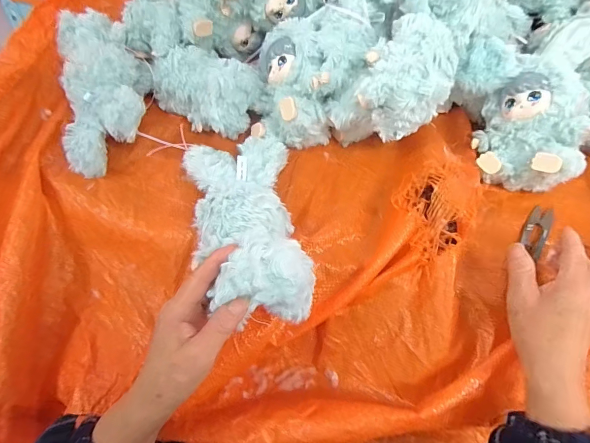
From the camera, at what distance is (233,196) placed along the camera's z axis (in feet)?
1.111

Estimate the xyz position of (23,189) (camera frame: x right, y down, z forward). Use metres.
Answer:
(-0.306, -0.036, 0.390)

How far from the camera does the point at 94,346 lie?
1.253 feet

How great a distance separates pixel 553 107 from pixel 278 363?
0.419 metres

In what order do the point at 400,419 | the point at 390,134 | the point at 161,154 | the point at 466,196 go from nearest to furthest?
the point at 400,419 < the point at 466,196 < the point at 390,134 < the point at 161,154

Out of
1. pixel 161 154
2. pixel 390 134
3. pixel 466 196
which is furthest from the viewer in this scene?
pixel 161 154

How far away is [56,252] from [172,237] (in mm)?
155

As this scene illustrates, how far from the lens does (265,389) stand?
40.1 cm

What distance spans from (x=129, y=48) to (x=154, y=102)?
0.249 ft

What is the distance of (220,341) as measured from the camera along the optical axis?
28.2cm

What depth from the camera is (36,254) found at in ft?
1.283

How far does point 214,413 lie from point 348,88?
1.280ft

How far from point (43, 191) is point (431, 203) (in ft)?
1.431

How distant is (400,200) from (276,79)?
211 mm

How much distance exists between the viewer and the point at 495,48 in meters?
0.423

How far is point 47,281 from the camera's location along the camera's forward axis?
0.407 meters

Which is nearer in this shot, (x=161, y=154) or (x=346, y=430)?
(x=346, y=430)

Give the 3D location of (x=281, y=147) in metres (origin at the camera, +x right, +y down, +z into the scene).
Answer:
(-0.017, -0.090, 0.431)

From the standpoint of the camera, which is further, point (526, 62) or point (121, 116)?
point (526, 62)

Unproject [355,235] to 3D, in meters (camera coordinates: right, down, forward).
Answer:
(0.066, 0.015, 0.401)

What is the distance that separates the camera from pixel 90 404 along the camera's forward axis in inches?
13.78

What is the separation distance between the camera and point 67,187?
0.409 m

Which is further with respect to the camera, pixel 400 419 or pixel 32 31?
pixel 32 31
